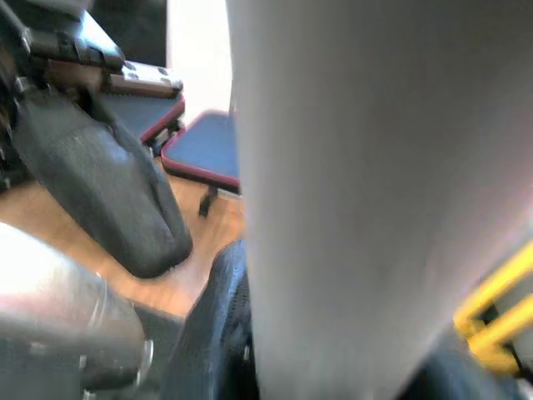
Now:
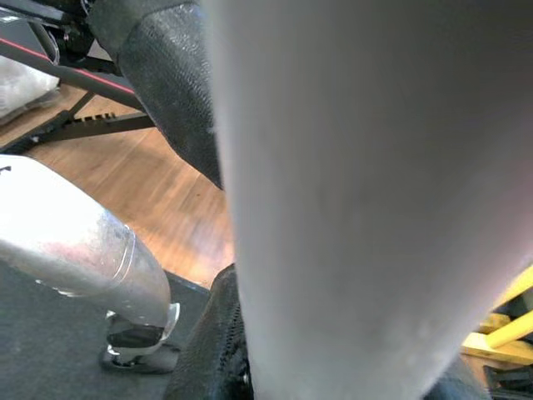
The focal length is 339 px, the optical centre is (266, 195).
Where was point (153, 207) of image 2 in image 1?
hidden
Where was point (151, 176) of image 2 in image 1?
hidden
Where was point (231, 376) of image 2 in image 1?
on the gripper
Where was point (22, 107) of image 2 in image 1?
out of view
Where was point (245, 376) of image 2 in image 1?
on the gripper
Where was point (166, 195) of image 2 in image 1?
hidden
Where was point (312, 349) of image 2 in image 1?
out of view
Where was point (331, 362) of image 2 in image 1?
out of view
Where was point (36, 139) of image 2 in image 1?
out of view
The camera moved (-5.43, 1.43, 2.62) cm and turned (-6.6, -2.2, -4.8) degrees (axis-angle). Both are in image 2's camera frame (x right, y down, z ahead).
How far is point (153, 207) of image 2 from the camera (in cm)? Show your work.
In image 1: hidden, so can't triangulate
Depth by eye ≈ 94.6 cm
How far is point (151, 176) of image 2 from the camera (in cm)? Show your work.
In image 1: hidden, so can't triangulate
Depth by eye ≈ 101.6 cm
